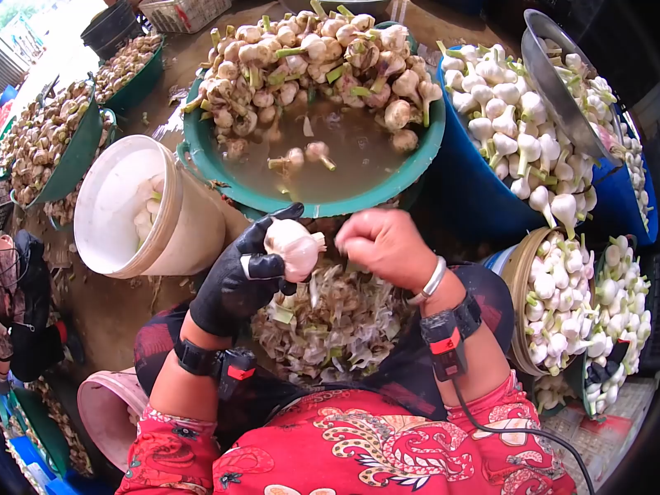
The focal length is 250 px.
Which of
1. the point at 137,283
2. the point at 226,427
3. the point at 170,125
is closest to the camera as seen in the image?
the point at 226,427

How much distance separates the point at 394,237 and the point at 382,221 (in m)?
0.02

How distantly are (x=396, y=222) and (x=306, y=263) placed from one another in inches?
3.84

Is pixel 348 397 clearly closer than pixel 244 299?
No

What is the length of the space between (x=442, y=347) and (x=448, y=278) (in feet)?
0.25

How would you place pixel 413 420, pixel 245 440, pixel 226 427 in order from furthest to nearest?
1. pixel 226 427
2. pixel 413 420
3. pixel 245 440

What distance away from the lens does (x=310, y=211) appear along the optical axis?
38.7cm

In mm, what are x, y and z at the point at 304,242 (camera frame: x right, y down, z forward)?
(-24, -5, 238)

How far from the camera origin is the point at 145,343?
0.863ft

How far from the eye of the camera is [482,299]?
0.28m

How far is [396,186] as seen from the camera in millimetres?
398

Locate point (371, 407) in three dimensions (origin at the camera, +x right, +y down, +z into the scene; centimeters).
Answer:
(6.0, 21.5, 28.8)

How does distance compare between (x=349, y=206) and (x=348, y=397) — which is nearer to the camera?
(x=348, y=397)

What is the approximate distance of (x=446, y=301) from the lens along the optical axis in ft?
0.76

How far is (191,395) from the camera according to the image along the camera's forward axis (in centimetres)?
22.0

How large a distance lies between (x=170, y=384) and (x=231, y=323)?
11.2cm

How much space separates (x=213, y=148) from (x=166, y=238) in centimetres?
20.4

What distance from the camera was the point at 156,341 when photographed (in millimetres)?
271

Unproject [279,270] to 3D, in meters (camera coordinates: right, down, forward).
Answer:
(-0.049, 0.022, 0.241)

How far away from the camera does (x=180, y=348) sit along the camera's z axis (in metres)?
0.24

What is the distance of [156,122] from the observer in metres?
0.78

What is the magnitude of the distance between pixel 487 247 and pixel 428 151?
0.45 m
